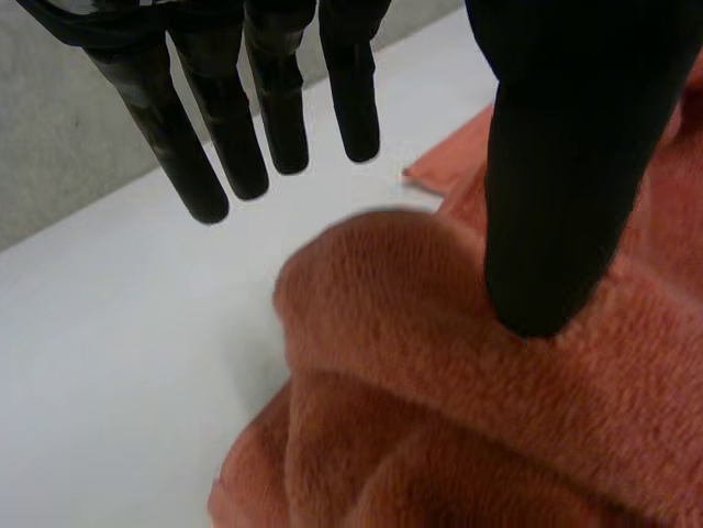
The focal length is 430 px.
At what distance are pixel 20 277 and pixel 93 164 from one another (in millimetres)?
193

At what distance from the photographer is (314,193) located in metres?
0.388

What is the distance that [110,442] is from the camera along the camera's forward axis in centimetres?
24.7

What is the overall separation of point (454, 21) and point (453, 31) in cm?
6.4

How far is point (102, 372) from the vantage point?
29.9cm

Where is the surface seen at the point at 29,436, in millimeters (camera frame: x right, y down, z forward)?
(-209, 109, 276)

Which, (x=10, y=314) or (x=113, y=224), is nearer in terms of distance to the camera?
(x=10, y=314)

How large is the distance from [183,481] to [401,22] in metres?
0.758

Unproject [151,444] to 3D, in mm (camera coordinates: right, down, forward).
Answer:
(-111, 98, 236)

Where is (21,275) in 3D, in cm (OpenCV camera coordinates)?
(-38.8, 0.9, 50.1)

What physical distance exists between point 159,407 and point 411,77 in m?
0.477

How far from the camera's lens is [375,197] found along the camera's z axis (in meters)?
0.343

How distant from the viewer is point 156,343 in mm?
302

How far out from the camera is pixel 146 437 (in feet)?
0.791

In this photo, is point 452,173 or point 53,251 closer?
point 452,173

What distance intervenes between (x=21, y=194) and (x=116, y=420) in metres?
0.484

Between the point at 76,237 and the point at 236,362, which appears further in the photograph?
the point at 76,237

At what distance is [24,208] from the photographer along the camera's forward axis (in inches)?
23.14

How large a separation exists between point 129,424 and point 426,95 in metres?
0.420

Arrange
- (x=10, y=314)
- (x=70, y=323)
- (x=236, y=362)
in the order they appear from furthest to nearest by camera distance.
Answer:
(x=10, y=314)
(x=70, y=323)
(x=236, y=362)

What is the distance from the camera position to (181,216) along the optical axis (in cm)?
46.3

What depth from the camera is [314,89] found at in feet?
2.219

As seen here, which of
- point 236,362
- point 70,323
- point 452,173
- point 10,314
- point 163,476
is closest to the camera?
point 163,476
